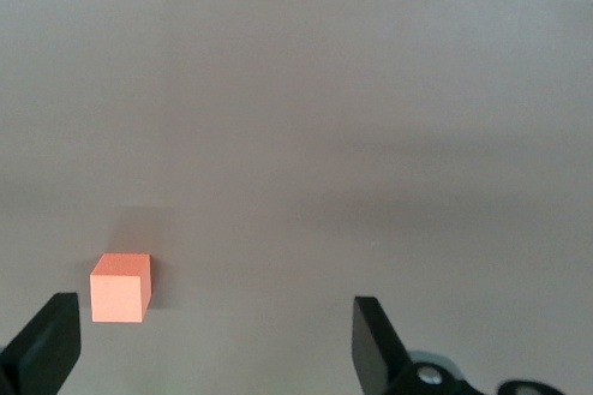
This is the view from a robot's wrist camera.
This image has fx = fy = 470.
Query: Judging by the image, how wide do you think the orange block is?
Result: Approximately 72 millimeters.
Query: Estimate the distance from the camera to the orange block.
Result: Approximately 553 millimeters.
